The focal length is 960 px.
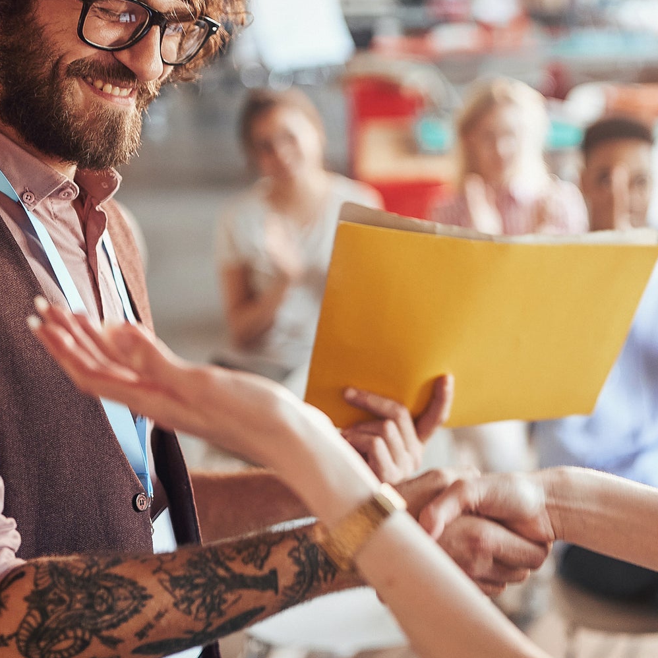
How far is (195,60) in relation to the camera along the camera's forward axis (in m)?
1.40

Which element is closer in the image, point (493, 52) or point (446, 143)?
point (446, 143)

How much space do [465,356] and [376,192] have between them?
3.76 meters

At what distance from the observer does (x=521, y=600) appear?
9.09 feet

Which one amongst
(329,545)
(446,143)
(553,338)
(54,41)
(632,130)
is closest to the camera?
(329,545)

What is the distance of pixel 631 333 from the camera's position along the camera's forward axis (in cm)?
217

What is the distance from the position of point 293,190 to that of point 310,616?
5.41 feet

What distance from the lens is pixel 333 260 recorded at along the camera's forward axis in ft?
3.48

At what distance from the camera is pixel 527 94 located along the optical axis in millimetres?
3488

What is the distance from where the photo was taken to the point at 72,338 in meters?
0.74

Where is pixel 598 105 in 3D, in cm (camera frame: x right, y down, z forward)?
(188, -156, 669)

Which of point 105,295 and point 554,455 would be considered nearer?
point 105,295

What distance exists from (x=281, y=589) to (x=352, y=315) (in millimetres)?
345

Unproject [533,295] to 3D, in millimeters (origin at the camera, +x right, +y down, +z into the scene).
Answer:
(246, -40, 1162)

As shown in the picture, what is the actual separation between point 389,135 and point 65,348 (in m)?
5.87

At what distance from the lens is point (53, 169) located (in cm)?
104

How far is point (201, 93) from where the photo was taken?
27.1 feet

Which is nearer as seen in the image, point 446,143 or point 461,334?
point 461,334

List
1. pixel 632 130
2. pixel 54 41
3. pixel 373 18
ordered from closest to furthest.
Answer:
1. pixel 54 41
2. pixel 632 130
3. pixel 373 18

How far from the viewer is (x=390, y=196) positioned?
16.2ft

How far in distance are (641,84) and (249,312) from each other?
526 cm

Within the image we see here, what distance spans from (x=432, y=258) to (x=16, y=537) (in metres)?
0.52

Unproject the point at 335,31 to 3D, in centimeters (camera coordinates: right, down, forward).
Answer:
(4, -206, 658)
